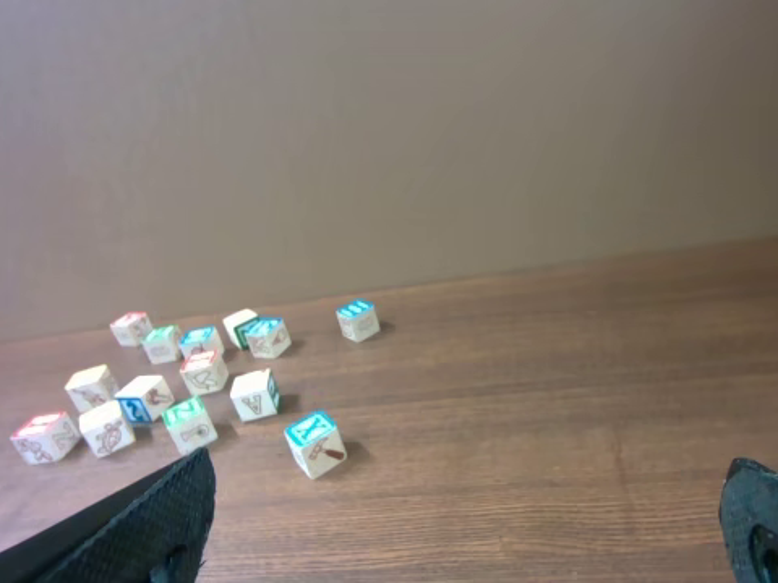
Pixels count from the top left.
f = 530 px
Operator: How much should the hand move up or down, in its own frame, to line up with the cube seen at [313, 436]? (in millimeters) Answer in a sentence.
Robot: Move 170mm down.
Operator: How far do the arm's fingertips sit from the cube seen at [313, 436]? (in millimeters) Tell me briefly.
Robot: Around 294mm to the cube seen at [313, 436].
